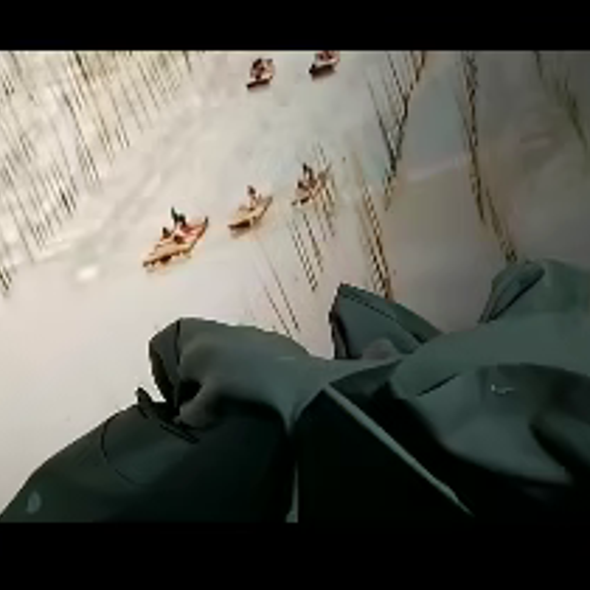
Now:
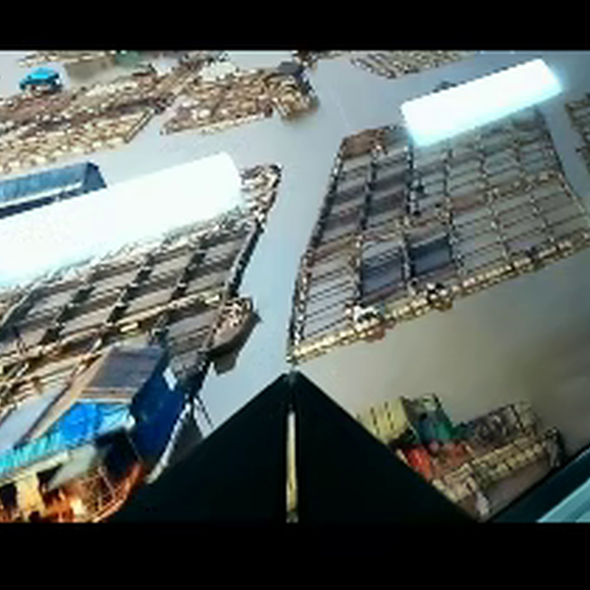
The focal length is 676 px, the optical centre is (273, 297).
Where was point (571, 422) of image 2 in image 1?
out of view
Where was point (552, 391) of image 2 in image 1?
out of view
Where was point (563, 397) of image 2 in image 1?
out of view
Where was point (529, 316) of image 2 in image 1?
out of view
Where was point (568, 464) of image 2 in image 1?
out of view
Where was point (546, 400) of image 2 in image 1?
out of view
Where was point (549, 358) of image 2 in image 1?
out of view
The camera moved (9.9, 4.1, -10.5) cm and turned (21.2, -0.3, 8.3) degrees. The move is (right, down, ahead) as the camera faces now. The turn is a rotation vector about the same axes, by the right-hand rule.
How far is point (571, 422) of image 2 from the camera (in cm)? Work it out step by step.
In image 1: out of view, so can't triangulate
Depth ≈ 67.4 cm
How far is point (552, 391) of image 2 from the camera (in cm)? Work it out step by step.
In image 1: out of view, so can't triangulate
Depth ≈ 67.4 cm
